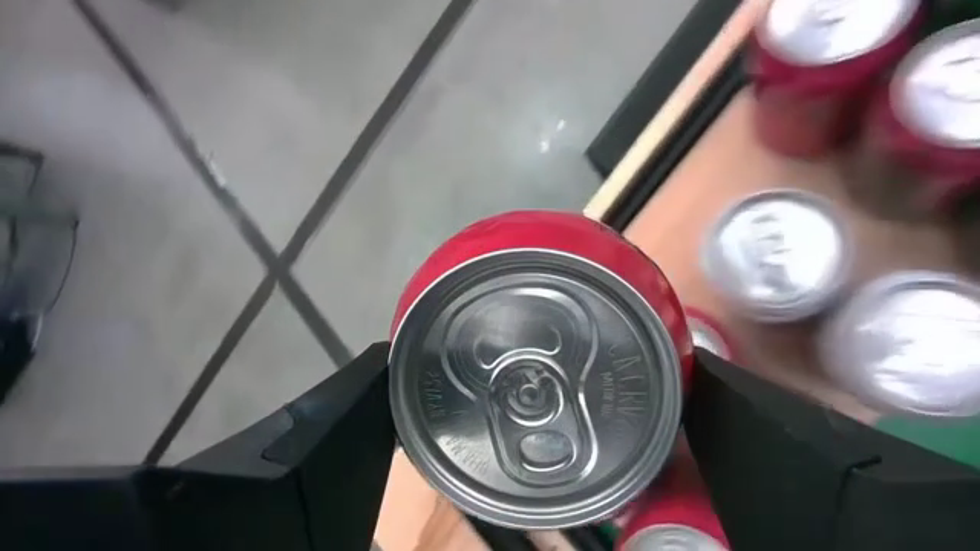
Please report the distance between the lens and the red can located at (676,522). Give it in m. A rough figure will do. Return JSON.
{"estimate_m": 0.23}

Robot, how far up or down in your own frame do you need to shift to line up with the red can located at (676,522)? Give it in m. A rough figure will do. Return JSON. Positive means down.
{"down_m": 0.13}

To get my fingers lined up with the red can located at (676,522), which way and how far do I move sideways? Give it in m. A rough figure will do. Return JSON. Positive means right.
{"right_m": 0.08}

